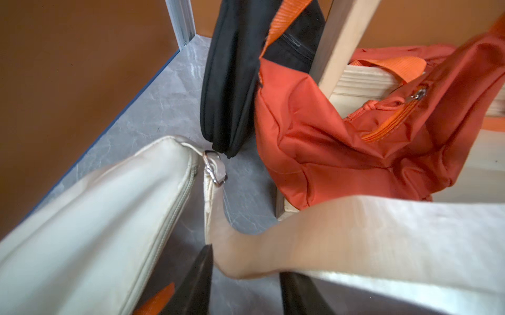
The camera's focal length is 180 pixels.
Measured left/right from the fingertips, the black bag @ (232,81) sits 10 millimetres to the left.
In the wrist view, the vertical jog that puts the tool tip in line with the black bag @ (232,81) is 75 millimetres up.
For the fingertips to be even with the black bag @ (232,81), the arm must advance 69 millimetres.
